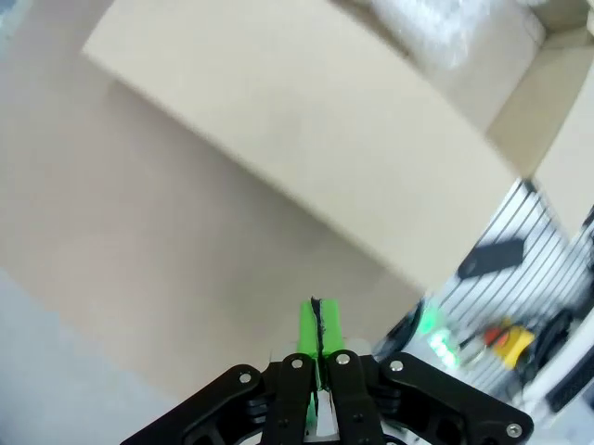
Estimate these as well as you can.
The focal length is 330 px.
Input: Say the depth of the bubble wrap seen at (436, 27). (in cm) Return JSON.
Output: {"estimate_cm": 25.1}
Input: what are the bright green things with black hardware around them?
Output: they're the fingertips of the robot's gripper.
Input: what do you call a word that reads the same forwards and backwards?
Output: a palindrome
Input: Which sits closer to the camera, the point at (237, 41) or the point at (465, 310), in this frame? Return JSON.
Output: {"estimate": "point at (237, 41)"}
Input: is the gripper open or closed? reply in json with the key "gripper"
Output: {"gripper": "closed"}
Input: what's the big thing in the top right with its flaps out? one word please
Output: box
